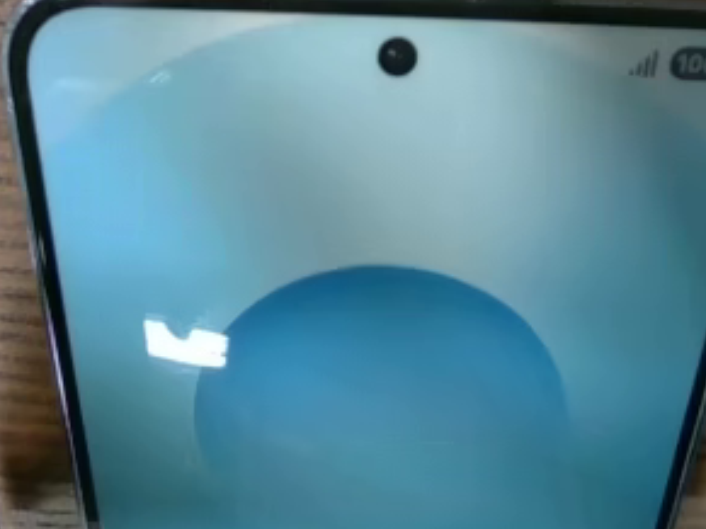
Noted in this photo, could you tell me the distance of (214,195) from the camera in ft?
0.249

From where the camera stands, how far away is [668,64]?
0.069m

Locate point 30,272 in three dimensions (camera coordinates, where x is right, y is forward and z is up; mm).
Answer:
(-36, 90, -1)

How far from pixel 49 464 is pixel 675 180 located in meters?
0.083

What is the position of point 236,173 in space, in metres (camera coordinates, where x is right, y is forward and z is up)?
(-0.011, 0.075, 0.009)

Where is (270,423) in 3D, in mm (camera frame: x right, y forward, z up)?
(-9, 88, -18)

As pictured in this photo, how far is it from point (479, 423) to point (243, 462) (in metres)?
0.027

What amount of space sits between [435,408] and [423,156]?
0.096ft

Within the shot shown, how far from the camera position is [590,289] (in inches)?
3.14

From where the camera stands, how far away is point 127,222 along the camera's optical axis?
77 mm

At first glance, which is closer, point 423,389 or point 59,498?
point 423,389

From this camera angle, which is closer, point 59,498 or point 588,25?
point 588,25

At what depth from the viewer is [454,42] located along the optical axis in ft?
0.225

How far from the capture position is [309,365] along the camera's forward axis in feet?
0.277

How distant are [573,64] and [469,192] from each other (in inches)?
0.59

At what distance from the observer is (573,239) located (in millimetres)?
77

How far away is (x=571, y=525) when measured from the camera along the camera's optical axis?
0.311ft

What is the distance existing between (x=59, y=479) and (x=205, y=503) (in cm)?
2.3

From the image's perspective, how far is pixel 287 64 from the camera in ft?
0.229

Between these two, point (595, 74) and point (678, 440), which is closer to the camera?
point (595, 74)

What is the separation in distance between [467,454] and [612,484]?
0.060 feet
